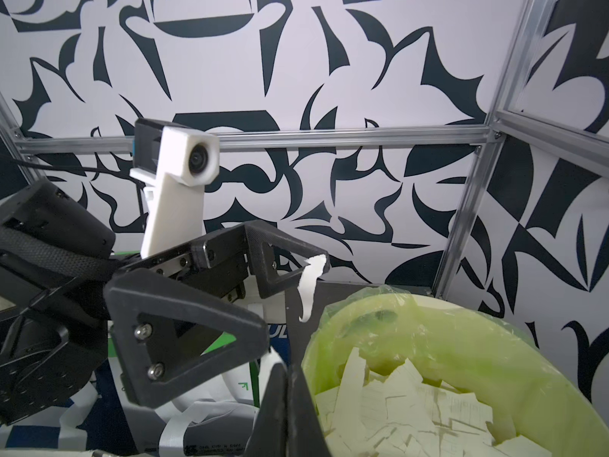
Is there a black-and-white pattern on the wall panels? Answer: Yes, the panels have bold black shapes on white.
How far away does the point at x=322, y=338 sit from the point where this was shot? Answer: 28.5 centimeters
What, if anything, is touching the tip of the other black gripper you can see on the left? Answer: A thin white scrap.
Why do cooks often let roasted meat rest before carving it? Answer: Resting helps the meat keep more of its juices when it is cut.
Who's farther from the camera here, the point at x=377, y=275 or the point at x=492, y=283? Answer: the point at x=377, y=275
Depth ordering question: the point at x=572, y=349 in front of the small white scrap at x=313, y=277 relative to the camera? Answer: nope
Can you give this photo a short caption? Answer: A black robotic gripper with a small camera reaches beside a pale green container of white pieces, in front of patterned panels.
